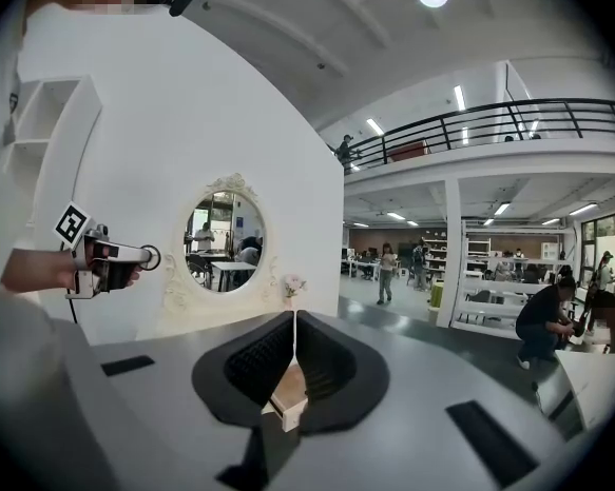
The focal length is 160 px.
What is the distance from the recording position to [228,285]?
82.3cm

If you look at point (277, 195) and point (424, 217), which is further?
point (424, 217)

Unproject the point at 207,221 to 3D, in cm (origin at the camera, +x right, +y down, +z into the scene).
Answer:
(-51.6, -12.0, 73.1)

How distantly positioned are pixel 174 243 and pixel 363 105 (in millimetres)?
5011

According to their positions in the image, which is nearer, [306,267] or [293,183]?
[293,183]

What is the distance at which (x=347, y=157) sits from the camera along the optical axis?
3.588 m

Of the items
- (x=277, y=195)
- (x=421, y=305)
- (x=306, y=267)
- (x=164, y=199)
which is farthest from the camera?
(x=421, y=305)

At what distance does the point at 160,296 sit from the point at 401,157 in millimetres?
3745

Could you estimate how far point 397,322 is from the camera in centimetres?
239.7

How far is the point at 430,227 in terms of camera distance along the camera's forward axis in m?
4.713

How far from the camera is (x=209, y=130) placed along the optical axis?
0.640m

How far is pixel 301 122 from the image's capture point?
1.081 meters

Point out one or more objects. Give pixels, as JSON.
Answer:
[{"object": "drawer", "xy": [288, 391]}]

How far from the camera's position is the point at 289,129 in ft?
3.298

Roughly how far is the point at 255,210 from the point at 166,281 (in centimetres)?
60.8

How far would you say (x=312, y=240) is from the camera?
47.35 inches

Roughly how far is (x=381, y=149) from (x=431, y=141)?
1032 millimetres

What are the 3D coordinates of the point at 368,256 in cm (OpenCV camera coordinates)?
(220.0, 40.6, 558.7)
